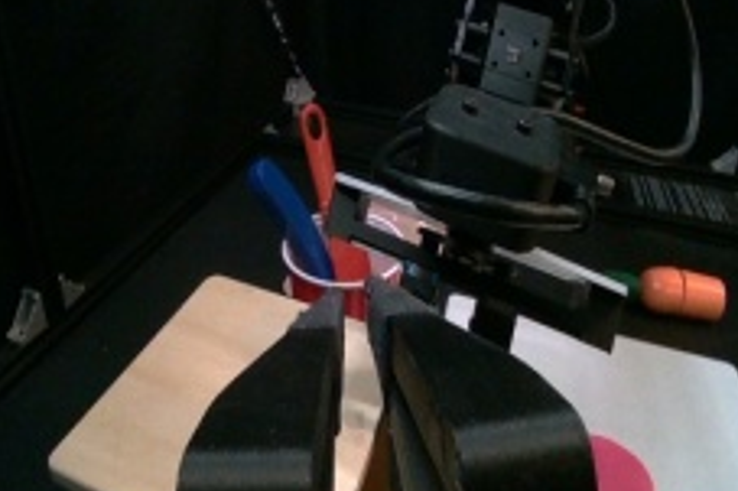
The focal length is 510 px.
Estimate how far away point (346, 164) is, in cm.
77.8
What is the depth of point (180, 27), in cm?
63.8
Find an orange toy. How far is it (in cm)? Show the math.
Location: (684, 294)
Edge pixels: (643, 287), (727, 299)
Span in pixels = √((727 - 643)² + (299 - 287)²) = 85 px
Actual span ≈ 8.2 cm
Depth = focal length × actual span / span in pixels = 510 × 8.2 / 85 = 49.2 cm
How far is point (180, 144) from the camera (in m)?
0.67
